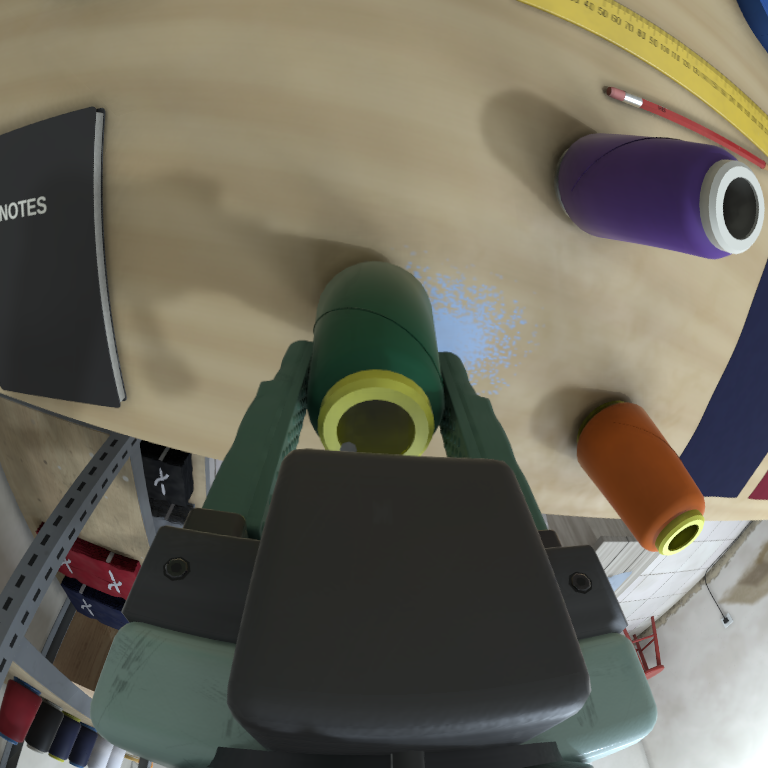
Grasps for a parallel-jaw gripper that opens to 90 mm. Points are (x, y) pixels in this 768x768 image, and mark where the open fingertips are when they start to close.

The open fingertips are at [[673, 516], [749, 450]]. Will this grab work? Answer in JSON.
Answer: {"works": false, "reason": "finger_hits_object"}

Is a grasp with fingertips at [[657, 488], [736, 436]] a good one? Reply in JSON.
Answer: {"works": false, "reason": "finger_hits_object"}

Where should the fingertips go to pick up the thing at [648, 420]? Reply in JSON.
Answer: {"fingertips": [[613, 534], [700, 462]]}

